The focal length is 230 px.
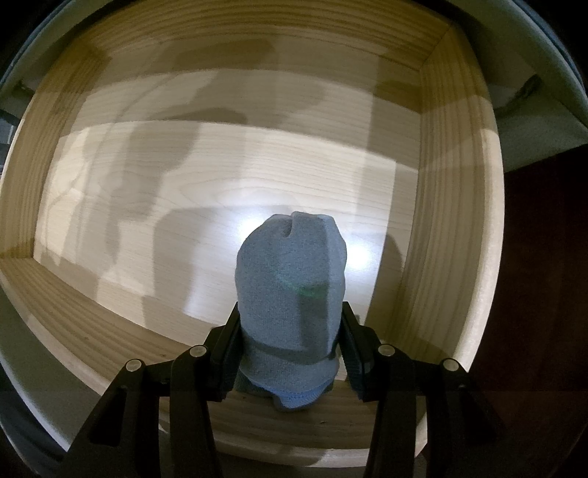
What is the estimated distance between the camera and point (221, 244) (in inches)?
5.04

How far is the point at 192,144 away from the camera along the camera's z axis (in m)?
0.129

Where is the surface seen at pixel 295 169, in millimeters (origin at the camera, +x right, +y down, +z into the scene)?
(2, -45, 129)

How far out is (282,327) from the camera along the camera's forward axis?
0.274ft

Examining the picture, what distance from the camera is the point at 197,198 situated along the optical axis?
0.421ft

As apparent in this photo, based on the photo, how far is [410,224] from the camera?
0.425 ft

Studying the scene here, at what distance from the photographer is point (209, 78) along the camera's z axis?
0.431ft

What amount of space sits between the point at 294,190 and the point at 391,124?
0.087 meters

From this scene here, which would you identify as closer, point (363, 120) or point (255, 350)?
point (255, 350)

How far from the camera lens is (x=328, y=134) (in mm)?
131

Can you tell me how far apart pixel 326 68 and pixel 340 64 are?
0.045 feet

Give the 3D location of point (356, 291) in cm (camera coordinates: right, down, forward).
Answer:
(3.9, 2.7, 12.9)

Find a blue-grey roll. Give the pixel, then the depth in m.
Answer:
(294, 279), 0.082 m

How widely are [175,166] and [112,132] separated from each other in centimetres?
8.8

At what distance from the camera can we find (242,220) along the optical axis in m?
0.128

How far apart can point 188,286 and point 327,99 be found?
0.504 ft

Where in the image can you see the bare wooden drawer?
(441,221)

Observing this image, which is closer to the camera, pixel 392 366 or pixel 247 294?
pixel 392 366

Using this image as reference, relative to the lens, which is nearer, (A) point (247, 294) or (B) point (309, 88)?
(A) point (247, 294)
